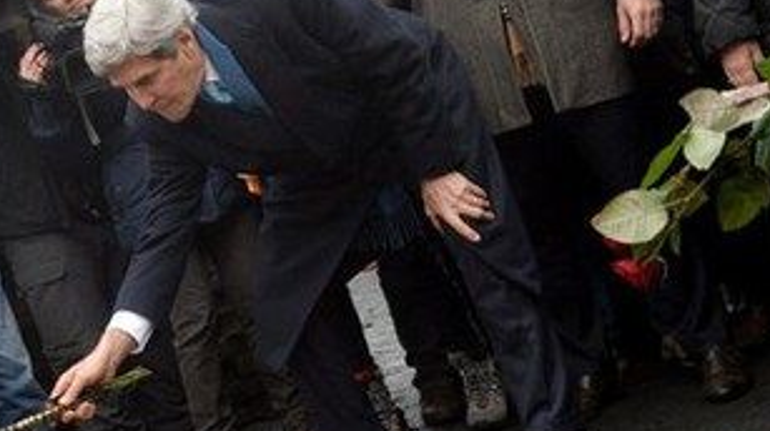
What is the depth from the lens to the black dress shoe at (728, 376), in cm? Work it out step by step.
Edge pixels: (724, 344), (724, 402)
Real size across the view ≈ 18.4 cm
Size in the image = 402 - 344 = 58 px
Focal length ≈ 1510 px
Depth = focal length * real size / size in the image = 1510 * 18.4 / 58 = 479.0 cm
